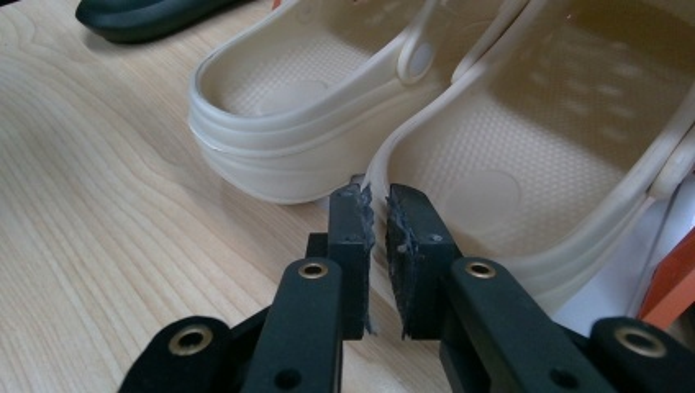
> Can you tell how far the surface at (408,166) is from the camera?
Estimated at 126 mm.
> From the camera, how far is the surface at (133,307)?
I'd estimate 161 mm.
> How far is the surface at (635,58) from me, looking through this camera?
The depth is 154 mm.
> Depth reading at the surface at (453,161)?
It's roughly 138 mm from the lens.
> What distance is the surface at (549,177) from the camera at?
Depth: 143 mm.
